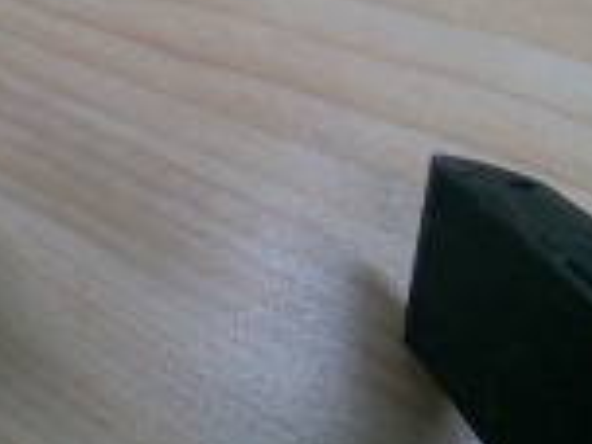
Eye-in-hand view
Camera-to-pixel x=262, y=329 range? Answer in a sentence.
The camera depth at pixel x=262, y=329 is 10.8 cm.

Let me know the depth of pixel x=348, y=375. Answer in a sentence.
Pixel x=348, y=375 is at a depth of 10.8 cm.

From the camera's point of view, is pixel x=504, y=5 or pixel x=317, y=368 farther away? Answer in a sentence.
As for pixel x=317, y=368 and pixel x=504, y=5, the farther away is pixel x=504, y=5.

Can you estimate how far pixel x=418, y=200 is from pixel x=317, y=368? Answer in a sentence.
The segment joining pixel x=317, y=368 and pixel x=418, y=200 has a length of 2.8 cm.

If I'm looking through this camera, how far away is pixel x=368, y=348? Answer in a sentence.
Looking through the camera, pixel x=368, y=348 is about 11.0 cm away.

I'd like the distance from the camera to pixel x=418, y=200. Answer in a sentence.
The distance between the lens and pixel x=418, y=200 is 12.1 cm.

